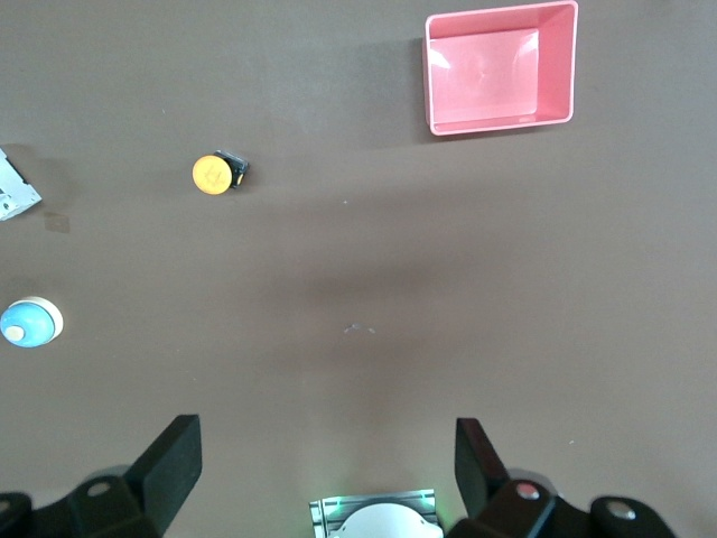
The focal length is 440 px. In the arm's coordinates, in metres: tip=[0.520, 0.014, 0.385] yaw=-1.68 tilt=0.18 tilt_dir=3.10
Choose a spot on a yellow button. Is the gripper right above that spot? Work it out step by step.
Yellow button: at (210, 173)
Going straight down, the gripper lands at: (345, 227)
Gap right in the image ≈ -0.133 m
Gap up in the image ≈ 0.073 m
Image right, in the arm's axes = (cos(yaw), sin(yaw)) = (cos(-1.68), sin(-1.68)) = (-0.109, -0.994)
Image up, in the arm's axes = (-sin(yaw), cos(yaw)) = (0.994, -0.109)
Move = gap right × image right + gap up × image up = -0.133 × (-0.109, -0.994) + 0.073 × (0.994, -0.109) = (0.087, 0.124) m
Target = tip + move = (0.520, 0.014) + (0.087, 0.124) = (0.607, 0.138) m
Length of the move = √(0.087² + 0.124²) = 0.151 m
Lined up (within 0.02 m)? 0.151 ≥ 0.02, so no
